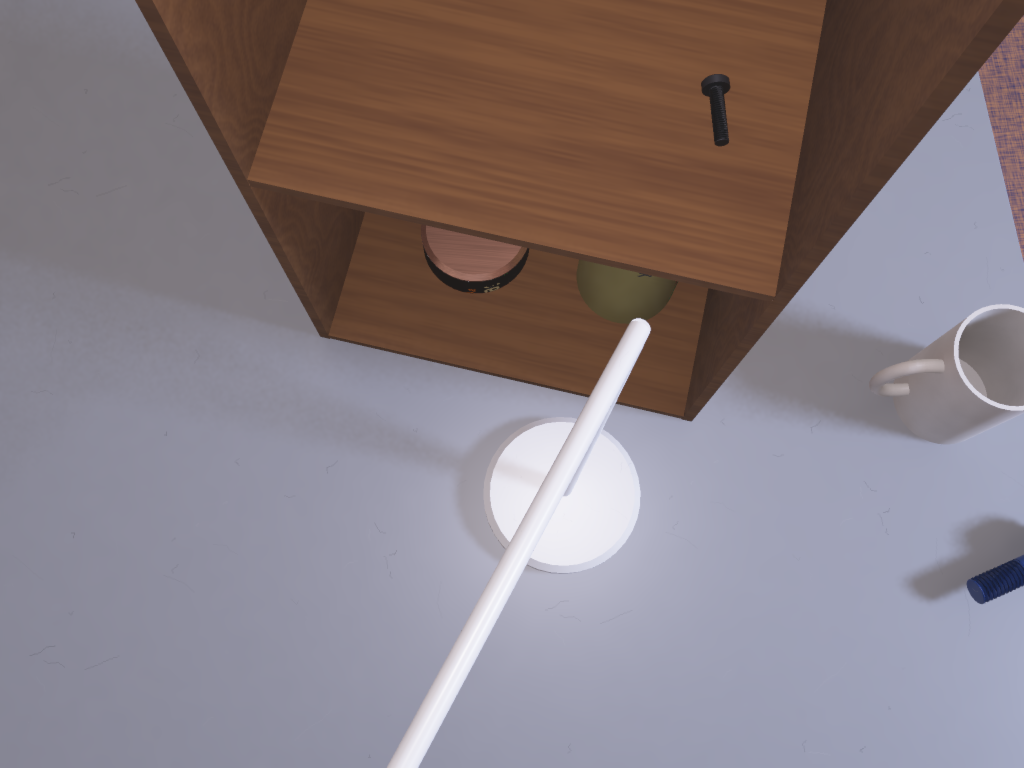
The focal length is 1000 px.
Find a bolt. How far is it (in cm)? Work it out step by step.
Location: (717, 104)
Edges: (715, 74), (715, 144)
Span in the image = 144 - 74 = 70 px
True span ≈ 3.8 cm
Distance from the camera = focal length · true span / span in the image = 1000 · 3.8 / 70 = 54.3 cm
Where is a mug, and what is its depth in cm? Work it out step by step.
Location: (945, 387)
Edges: (939, 337), (994, 425)
Span in the image = √((994 - 939)² + (425 - 337)²) = 104 px
True span ≈ 7.2 cm
Distance from the camera = focal length · true span / span in the image = 1000 · 7.2 / 104 = 69.2 cm
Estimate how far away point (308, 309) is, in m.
0.727
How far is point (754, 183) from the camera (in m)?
0.532
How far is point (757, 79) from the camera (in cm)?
54.9
